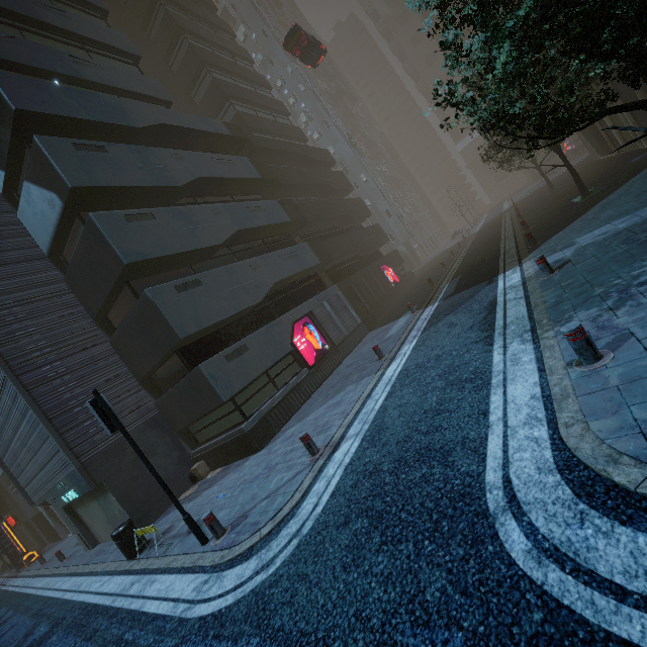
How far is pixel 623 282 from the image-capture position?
563 centimetres

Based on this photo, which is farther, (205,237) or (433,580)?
(205,237)

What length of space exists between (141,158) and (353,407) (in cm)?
1285

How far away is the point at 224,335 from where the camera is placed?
44.4 ft

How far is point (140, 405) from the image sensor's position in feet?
41.1

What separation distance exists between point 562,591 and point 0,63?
20.4 m

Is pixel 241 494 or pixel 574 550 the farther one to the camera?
pixel 241 494

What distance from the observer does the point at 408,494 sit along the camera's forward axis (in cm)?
429

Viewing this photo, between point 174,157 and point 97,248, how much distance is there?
613 centimetres

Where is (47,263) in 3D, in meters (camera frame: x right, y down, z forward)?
(-10.75, -2.34, 12.58)

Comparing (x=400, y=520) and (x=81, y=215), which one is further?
(x=81, y=215)

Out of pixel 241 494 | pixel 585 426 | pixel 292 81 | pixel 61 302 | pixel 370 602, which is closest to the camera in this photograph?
pixel 370 602

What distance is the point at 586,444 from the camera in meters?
3.25

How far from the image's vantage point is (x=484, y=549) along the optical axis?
297 cm

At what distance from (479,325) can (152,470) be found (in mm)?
8415

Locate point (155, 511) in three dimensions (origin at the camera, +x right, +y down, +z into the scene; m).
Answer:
(-5.88, 6.55, 11.30)

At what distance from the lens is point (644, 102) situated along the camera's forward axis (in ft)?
16.6

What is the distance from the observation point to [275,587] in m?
4.30

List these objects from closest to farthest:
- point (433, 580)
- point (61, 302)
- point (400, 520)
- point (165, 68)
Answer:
point (433, 580), point (400, 520), point (61, 302), point (165, 68)

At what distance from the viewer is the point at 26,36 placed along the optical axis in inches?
536

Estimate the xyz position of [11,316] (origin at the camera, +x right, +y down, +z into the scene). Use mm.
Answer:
(-10642, -224, 11039)

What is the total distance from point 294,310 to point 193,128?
10788 millimetres

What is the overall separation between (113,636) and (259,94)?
34.1 metres
